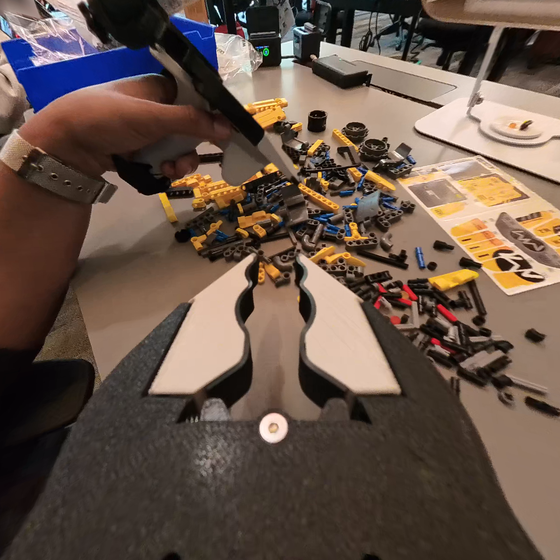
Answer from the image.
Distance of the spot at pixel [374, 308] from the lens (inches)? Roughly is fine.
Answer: I'd say 4 inches.
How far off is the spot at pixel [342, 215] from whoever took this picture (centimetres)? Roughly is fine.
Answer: Roughly 25 centimetres.
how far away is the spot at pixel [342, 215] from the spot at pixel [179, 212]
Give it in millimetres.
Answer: roughly 190 millimetres
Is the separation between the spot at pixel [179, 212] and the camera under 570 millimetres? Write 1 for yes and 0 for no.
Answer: 1
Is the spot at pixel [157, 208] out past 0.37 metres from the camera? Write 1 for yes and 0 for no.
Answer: 0
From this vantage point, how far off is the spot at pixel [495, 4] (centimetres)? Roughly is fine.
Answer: Maybe 22 centimetres.
